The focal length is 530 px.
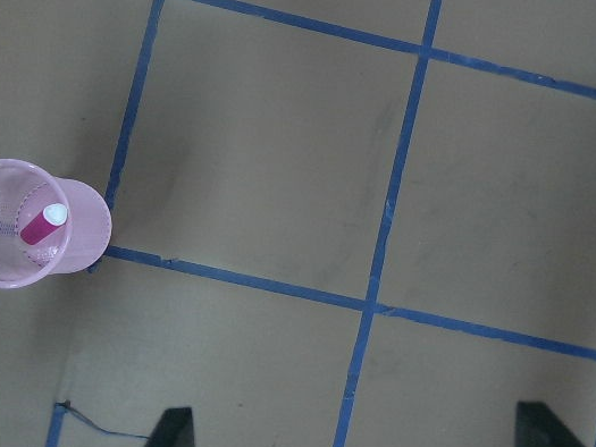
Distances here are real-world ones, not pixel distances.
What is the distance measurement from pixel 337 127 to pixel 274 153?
0.062 metres

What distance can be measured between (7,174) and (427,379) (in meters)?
0.384

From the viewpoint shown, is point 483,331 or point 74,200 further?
point 483,331

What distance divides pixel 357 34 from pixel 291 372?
312 mm

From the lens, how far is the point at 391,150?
479 millimetres

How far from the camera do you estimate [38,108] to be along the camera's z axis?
0.471m

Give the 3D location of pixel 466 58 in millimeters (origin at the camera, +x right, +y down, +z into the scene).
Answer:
(154, -152, 483)

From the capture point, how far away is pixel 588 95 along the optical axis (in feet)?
1.591

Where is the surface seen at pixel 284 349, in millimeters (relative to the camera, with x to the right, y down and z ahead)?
(-12, 113, 473)

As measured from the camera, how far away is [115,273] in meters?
0.470

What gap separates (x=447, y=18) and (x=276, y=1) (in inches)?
6.20

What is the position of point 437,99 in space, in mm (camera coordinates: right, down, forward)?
(128, -114, 481)

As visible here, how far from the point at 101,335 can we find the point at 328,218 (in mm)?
225

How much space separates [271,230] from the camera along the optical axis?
0.475m

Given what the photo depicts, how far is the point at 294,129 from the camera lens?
0.477 metres

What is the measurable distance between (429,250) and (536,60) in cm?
20.3

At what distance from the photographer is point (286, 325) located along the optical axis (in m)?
0.473

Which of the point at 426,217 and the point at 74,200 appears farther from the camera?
the point at 426,217

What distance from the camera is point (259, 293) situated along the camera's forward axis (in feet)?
1.552

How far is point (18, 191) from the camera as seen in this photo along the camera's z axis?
16.98 inches

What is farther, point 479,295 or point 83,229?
point 479,295
